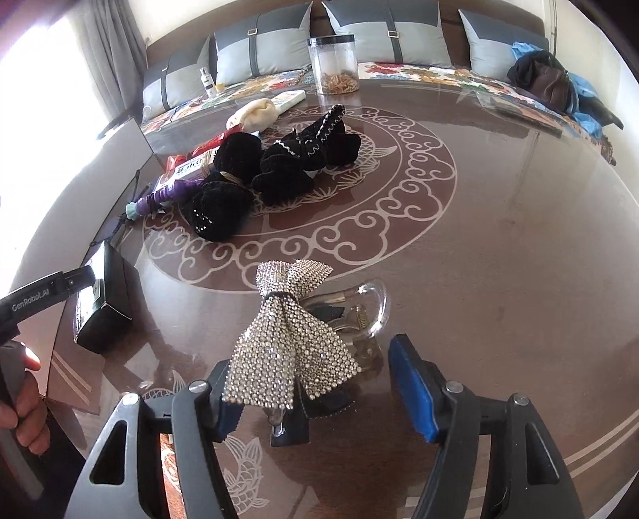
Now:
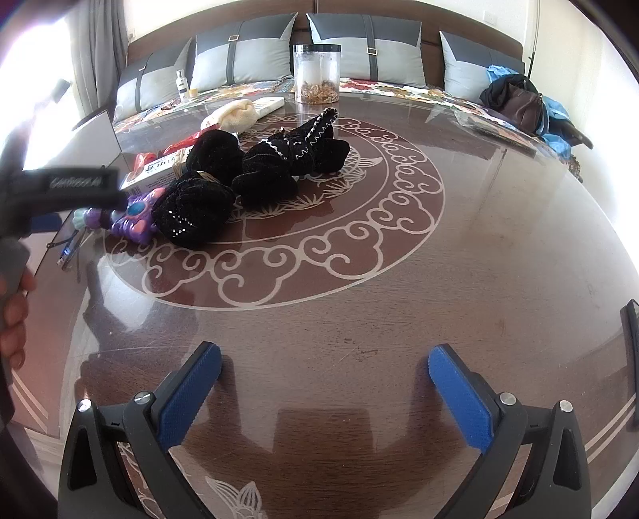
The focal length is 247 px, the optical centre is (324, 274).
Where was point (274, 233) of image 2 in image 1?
[291, 225]
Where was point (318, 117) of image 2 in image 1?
[327, 114]
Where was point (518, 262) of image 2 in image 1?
[529, 248]
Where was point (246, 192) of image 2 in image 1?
[264, 190]
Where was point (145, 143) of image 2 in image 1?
[176, 141]
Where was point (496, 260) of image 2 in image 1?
[504, 245]
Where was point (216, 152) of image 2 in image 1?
[237, 154]
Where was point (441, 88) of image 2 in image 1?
[468, 67]
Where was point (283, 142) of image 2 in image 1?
[295, 142]
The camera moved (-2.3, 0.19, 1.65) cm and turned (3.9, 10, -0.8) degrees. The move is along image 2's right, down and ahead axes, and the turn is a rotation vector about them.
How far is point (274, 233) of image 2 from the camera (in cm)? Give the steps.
Same point in image 1: (291, 225)
Lens distortion: small
Without the rotation = (291, 225) rotated by (-3.9, -10, 0.8) degrees = (247, 240)
Disparity in x = 247 − 274 = -27 px
Pixels from centre = 247 − 324 = -77 px
Depth = (focal length × move right − pixels from centre × move ahead) / disparity = (247 × (-2.3) − (-77) × 1.65) / (-27) = (-568.1 − (-127.05)) / (-27) = -441.05 / (-27) = 16.3 cm
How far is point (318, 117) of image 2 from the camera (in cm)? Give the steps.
Same point in image 1: (327, 114)
Lens distortion: too large to triangulate
Depth by eye ≈ 16.9 cm
